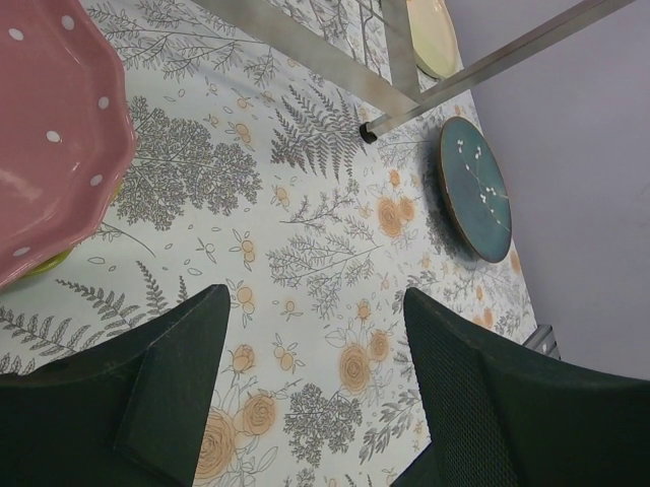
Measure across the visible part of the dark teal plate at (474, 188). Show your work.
Real size ≈ 21.3 cm
Opposite edges: (452, 117), (495, 262)
Apparent size = √((495 - 452)² + (262 - 117)²) = 151 px
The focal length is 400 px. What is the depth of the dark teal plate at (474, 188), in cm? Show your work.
Distance = focal length · real size / apparent size = 400 · 21.3 / 151 = 56.4 cm
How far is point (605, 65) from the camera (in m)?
0.613
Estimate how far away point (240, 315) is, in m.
0.280
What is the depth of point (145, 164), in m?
0.254
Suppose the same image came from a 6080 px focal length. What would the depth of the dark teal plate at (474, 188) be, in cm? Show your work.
Distance = focal length · real size / apparent size = 6080 · 21.3 / 151 = 857.6 cm
